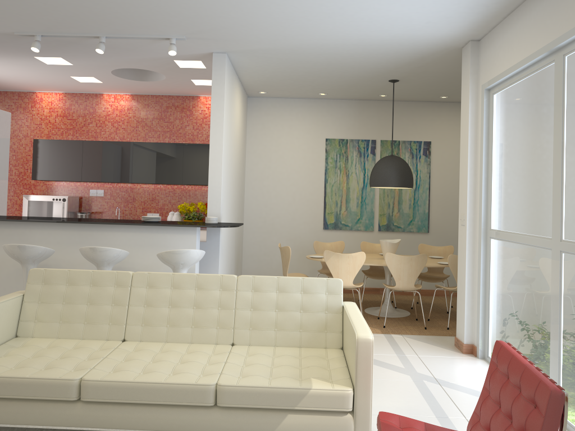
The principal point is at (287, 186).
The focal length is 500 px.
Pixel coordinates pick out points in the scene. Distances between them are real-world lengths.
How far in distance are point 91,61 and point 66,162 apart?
88.6 inches

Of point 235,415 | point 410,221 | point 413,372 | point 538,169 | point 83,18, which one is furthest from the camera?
point 410,221

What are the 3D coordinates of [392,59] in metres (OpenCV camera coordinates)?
(1.24, -1.50, 5.87)

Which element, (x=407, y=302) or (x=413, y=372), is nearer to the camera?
(x=413, y=372)

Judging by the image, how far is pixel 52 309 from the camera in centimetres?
363

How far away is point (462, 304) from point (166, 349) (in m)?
3.11

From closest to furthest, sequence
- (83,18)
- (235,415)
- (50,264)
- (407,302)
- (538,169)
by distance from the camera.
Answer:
(235,415), (538,169), (83,18), (50,264), (407,302)

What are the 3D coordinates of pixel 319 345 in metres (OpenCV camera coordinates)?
(0.23, 1.13, 3.53)

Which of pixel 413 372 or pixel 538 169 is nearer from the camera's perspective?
pixel 538 169

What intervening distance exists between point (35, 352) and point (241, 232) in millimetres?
4782

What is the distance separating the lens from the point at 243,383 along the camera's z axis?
9.35 feet

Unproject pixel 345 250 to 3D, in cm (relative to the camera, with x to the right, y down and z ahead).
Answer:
(96, 106, 817)

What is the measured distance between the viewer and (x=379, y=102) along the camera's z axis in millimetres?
8232

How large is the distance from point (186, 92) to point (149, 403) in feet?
19.6

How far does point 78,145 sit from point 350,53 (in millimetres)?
4751

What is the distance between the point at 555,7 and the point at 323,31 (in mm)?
2125

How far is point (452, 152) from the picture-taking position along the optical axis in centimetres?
818

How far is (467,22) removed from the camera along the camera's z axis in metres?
4.62

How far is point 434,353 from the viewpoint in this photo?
499 cm

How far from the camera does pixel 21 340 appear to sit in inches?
138

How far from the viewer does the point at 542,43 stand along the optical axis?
3754mm

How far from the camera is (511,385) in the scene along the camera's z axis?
2.21 m
